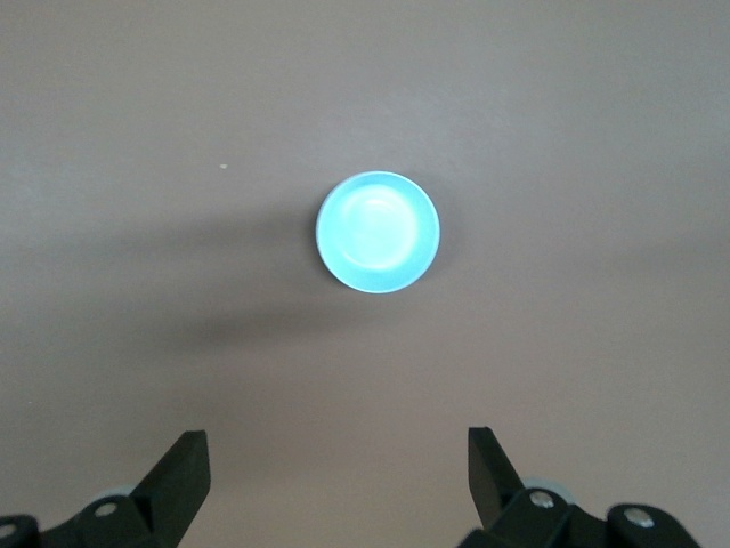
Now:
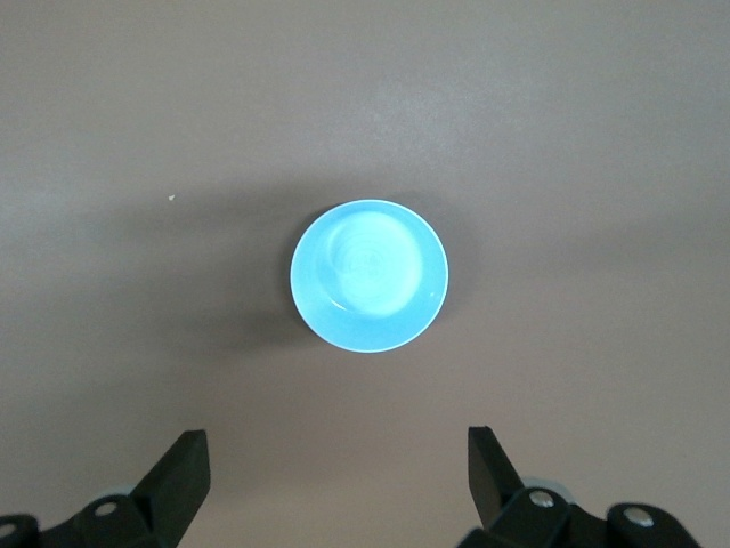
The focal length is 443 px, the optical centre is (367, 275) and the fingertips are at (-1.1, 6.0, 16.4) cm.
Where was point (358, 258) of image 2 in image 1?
[368, 223]
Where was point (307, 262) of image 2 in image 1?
[328, 223]
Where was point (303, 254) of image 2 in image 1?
[326, 215]
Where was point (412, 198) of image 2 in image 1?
[412, 176]
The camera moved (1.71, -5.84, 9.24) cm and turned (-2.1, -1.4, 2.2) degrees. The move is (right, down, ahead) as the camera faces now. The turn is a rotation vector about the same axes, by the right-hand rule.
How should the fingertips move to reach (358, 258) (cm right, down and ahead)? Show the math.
Same point in image 1: (368, 223)
Lens distortion: small
Without the rotation = (368, 223) rotated by (2.1, 1.4, -2.2) degrees = (377, 206)
Shift in y = 206 - 258 = -52 px
Pixels from centre = 206 - 275 = -69 px
Depth = (focal length · move down - pixels from centre · move ahead) / shift = (443 · (-5.84) - (-69) · 9.24) / (-52) = (-2587.12 - (-637.56)) / (-52) = -1949.56 / (-52) = 37.5 cm
Right of the camera = (x - centre x) · depth / focal length = (358 - 367) · 37.5 / 443 = -0.8 cm
Down from the camera = (y - centre y) · depth / focal length = (258 - 275) · 37.5 / 443 = -1.4 cm
Offset = (right, down, depth) - fingertips = (-0.8, -1.4, 37.5) - (-1.1, 6.0, 16.4) = (0.3, -7.4, 21.1) cm
Between the fingers? no
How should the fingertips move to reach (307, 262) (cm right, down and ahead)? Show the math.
Same point in image 1: (328, 223)
Lens distortion: small
Without the rotation = (328, 223) rotated by (2.1, 1.4, -2.2) degrees = (336, 208)
Shift in y = 208 - 262 = -54 px
Pixels from centre = 208 - 275 = -67 px
Depth = (focal length · move down - pixels from centre · move ahead) / shift = (443 · (-5.84) - (-67) · 9.24) / (-54) = (-2587.12 - (-619.08)) / (-54) = -1968.04 / (-54) = 36.4 cm
Right of the camera = (x - centre x) · depth / focal length = (307 - 367) · 36.4 / 443 = -4.9 cm
Down from the camera = (y - centre y) · depth / focal length = (262 - 275) · 36.4 / 443 = -1.1 cm
Offset = (right, down, depth) - fingertips = (-4.9, -1.1, 36.4) - (-1.1, 6.0, 16.4) = (-3.8, -7.1, 20.0) cm
Between the fingers? no
